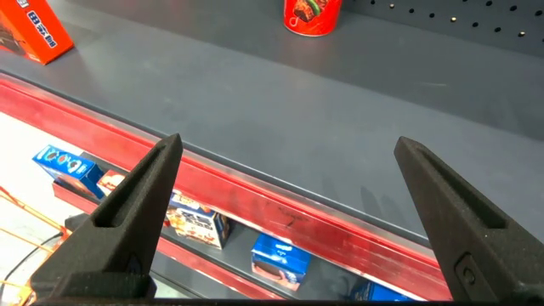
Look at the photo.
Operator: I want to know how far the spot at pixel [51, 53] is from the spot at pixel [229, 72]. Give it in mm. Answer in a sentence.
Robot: I'd say 177 mm.
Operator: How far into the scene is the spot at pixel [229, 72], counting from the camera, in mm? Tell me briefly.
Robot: Around 280 mm.
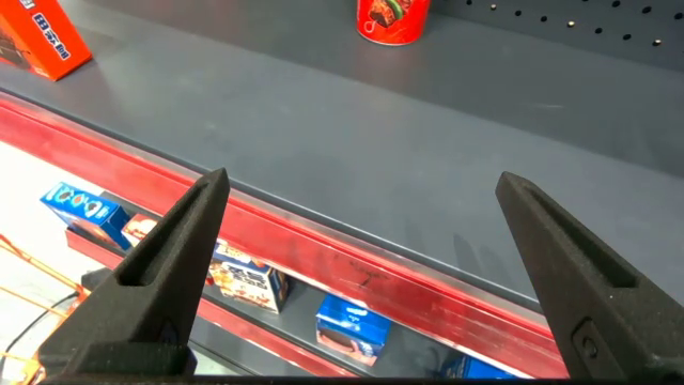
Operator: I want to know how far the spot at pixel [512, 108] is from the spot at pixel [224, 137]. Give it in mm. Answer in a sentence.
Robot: I'd say 220 mm.
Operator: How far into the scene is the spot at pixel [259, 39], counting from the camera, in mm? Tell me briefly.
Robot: Around 322 mm.
